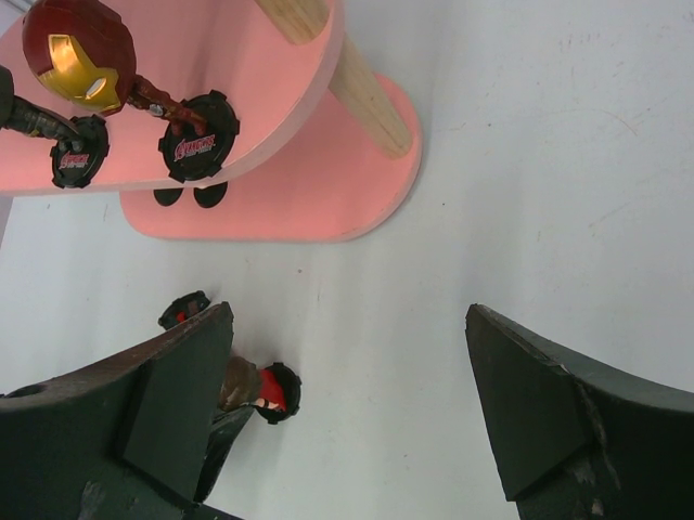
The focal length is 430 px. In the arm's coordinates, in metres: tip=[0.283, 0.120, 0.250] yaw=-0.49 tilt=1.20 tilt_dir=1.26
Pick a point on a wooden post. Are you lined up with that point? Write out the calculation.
Wooden post: pixel (299, 21)
Going straight down, the gripper lands at: (471, 351)
Offset right in the image ≈ -0.037 m
Offset up in the image ≈ 0.163 m
Image right, in the arm's axes = (cos(yaw), sin(yaw)) = (cos(-0.49), sin(-0.49)) = (0.882, -0.471)
Image up, in the arm's axes = (-sin(yaw), cos(yaw)) = (0.471, 0.882)
Move = offset right * image right + offset up * image up = -0.037 * (0.882, -0.471) + 0.163 * (0.471, 0.882) = (0.044, 0.161) m
Goal = tip + move = (0.283, 0.120) + (0.044, 0.161) = (0.327, 0.281) m
Length of the move = sqrt(0.044^2 + 0.161^2) = 0.167 m
Lined up (within 0.02 m)? 0.167 >= 0.02, so no
